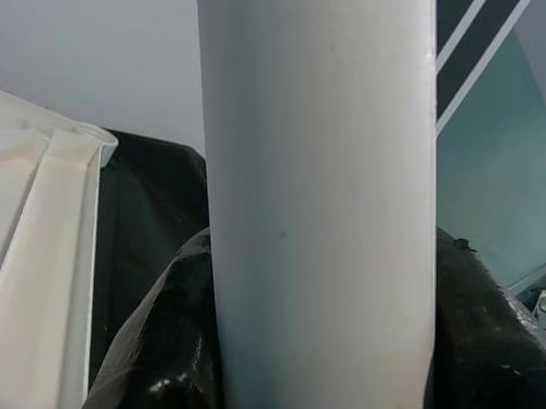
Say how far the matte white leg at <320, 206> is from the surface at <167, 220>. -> I get 47.1 cm.
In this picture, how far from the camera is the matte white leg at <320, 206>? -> 5.5 cm from the camera.
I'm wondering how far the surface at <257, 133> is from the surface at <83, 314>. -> My estimate is 24.2 cm.
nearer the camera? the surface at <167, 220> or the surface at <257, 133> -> The surface at <257, 133> is nearer the lens.
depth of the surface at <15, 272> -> Somewhere near 27.0 cm.
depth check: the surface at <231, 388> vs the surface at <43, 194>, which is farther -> the surface at <43, 194>
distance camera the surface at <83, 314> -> About 25.9 cm from the camera.
